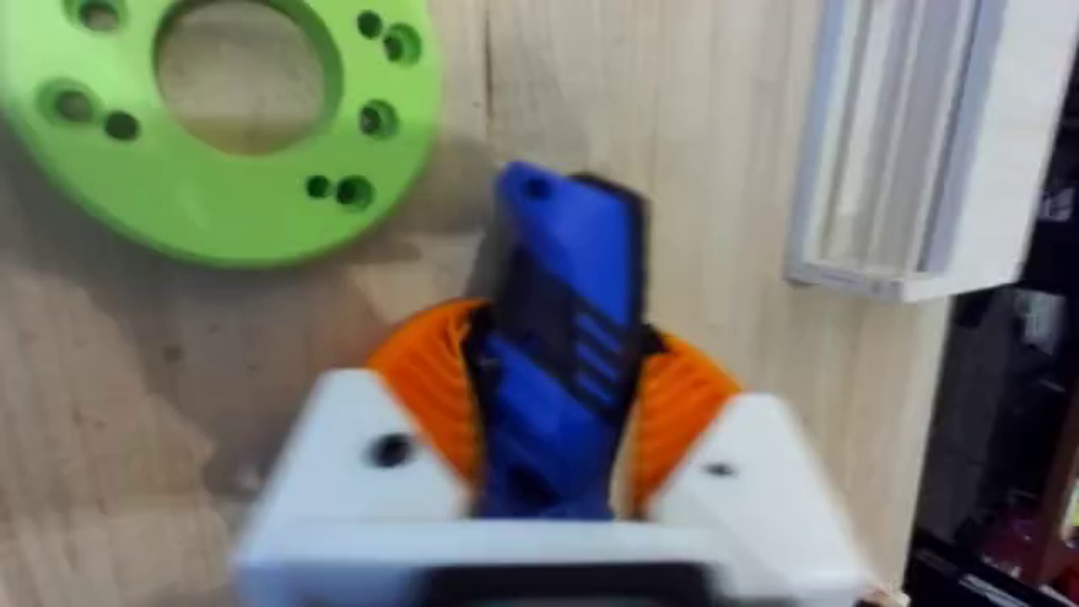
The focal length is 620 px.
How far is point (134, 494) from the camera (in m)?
0.16
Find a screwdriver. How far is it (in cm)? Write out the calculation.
Pixel: (557, 338)
Edges: (476, 335), (639, 363)
Span in pixels = √((639 − 476)² + (363 − 335)²) = 165 px
Real span ≈ 4.7 cm
Depth = focal length × real span / span in pixels = 620 × 4.7 / 165 = 17.7 cm
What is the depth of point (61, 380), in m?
0.14
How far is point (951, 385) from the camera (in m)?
2.47
